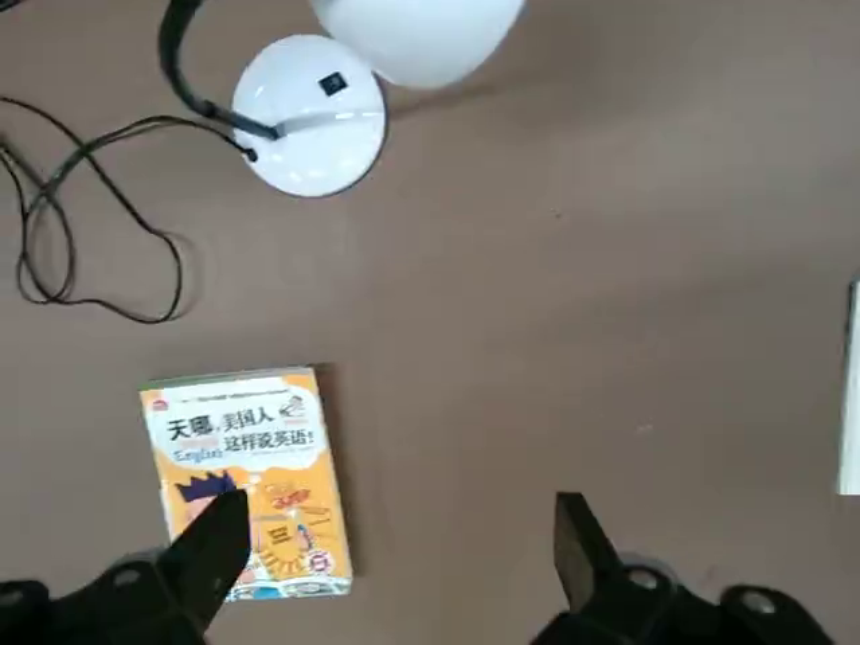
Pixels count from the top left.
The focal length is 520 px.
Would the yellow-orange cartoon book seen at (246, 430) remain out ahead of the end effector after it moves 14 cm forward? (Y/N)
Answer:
Y
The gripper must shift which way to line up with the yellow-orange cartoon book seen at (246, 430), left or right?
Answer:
Left
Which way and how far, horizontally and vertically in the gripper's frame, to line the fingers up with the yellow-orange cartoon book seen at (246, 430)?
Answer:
17.8 cm left, 9.1 cm down
